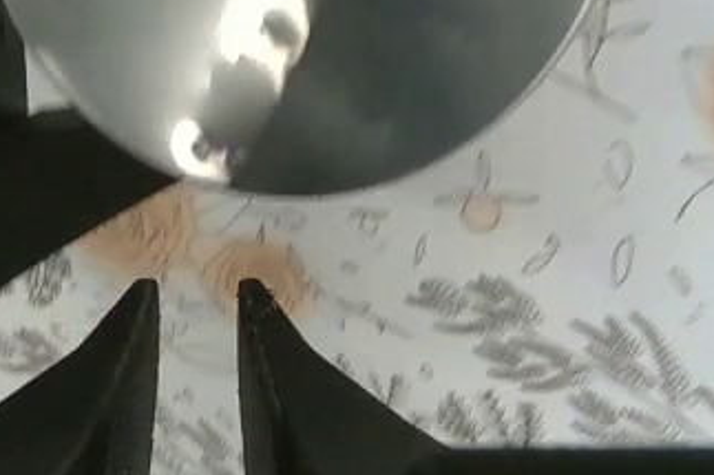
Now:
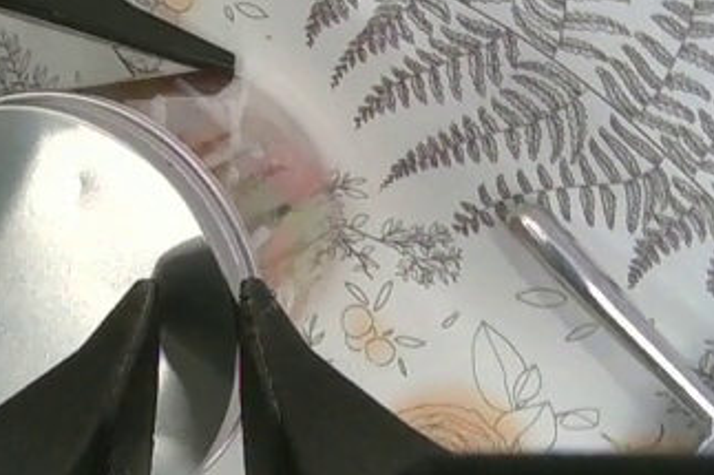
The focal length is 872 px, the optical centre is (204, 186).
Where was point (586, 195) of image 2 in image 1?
out of view
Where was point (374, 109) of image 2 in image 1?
out of view
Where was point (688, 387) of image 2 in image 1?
out of view
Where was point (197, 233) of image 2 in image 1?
moved
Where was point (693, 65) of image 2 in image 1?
out of view
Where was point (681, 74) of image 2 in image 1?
out of view
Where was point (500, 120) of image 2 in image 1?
out of view
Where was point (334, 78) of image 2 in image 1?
out of view
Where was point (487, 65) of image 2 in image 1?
out of view
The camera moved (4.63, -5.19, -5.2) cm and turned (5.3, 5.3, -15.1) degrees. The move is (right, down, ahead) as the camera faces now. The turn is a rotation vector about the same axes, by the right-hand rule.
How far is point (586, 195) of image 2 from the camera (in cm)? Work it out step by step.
Match in image 1: out of view, so can't triangulate
Estimated depth ≈ 22.0 cm
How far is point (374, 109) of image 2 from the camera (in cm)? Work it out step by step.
Match in image 1: out of view, so can't triangulate
Estimated depth ≈ 23.3 cm
